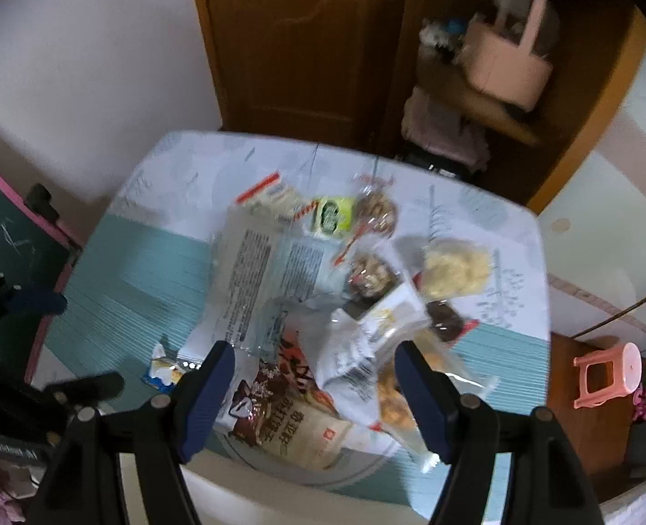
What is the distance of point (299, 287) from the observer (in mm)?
242

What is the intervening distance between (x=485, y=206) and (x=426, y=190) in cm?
9.7

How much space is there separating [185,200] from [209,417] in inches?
13.31

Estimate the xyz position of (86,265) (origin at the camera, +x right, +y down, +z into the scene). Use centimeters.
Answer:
(-34.0, 0.1, 29.3)

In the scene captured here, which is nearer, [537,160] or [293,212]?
[293,212]

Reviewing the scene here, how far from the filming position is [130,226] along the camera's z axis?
32.3 cm

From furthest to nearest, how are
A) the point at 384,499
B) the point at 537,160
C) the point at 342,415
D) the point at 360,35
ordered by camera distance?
the point at 360,35
the point at 537,160
the point at 384,499
the point at 342,415

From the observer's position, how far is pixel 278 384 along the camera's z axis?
0.210 meters

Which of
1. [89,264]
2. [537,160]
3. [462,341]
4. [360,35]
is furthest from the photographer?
[360,35]

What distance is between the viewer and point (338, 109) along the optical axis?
1.133 metres

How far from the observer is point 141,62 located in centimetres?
65.9

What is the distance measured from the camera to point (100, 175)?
2.347 feet

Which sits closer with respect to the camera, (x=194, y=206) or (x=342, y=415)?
(x=342, y=415)

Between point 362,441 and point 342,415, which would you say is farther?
point 362,441

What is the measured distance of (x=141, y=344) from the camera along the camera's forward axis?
25.1 centimetres

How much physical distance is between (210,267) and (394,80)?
40.05 inches

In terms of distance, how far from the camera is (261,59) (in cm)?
97.1

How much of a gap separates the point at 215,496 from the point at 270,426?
89 millimetres

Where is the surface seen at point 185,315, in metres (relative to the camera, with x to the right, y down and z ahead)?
(-0.148, 0.056, 0.269)

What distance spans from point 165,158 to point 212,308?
0.317 metres

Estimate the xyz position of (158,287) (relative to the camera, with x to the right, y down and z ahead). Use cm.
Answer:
(-19.1, 2.9, 28.3)

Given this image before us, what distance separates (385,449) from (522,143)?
68.7 centimetres

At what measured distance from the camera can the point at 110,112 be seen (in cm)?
64.3
